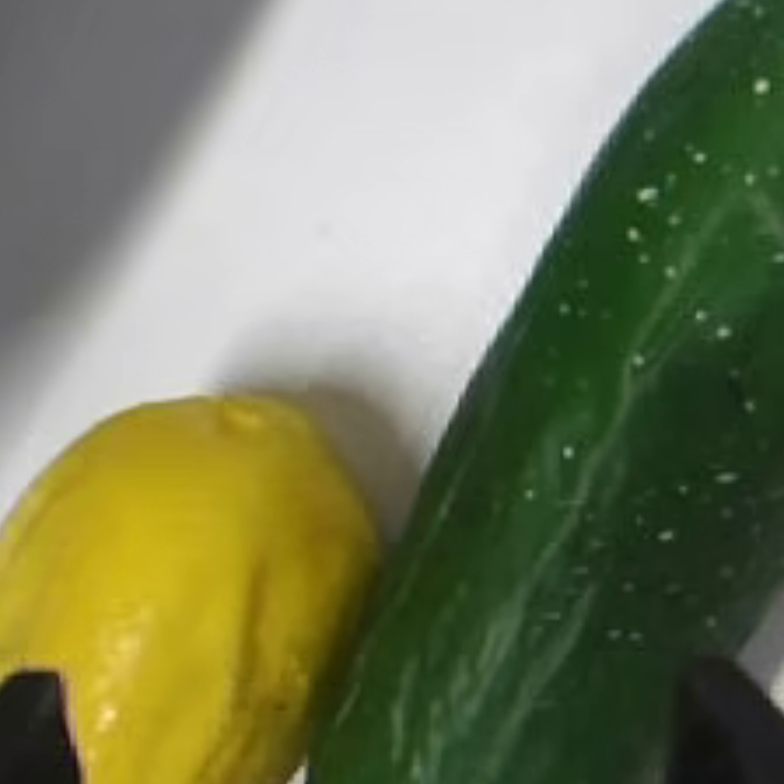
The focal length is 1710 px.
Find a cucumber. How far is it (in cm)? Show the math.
Location: (659, 488)
Edges: (459, 407), (782, 603)
Size in the image = √((782 − 459)² + (603 − 407)²) = 378 px
Actual size ≈ 4.6 cm
Distance = focal length × actual size ÷ size in the image = 1710 × 4.6 ÷ 378 = 20.8 cm
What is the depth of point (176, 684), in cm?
21.8
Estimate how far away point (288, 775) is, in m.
0.238
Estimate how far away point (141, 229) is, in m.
0.262
